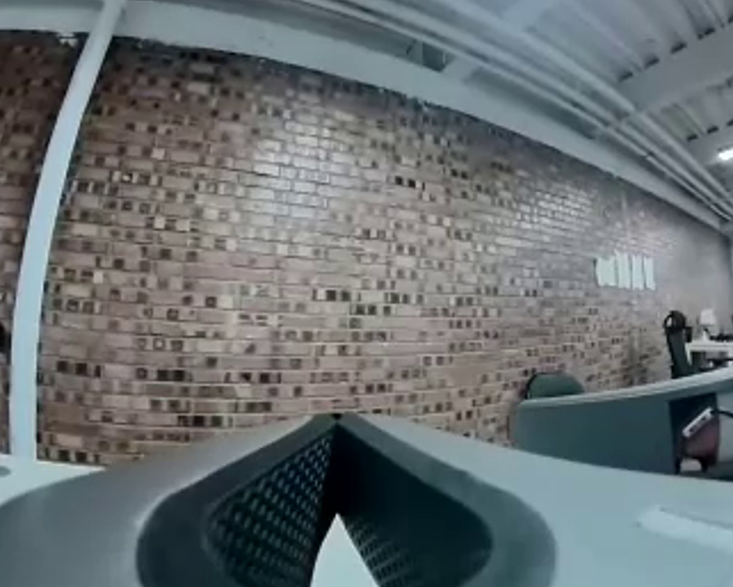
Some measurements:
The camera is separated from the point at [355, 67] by 5 ft.
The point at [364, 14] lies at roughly 5 ft from the camera.
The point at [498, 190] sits 7 ft from the camera.
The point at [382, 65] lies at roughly 6 ft from the camera.
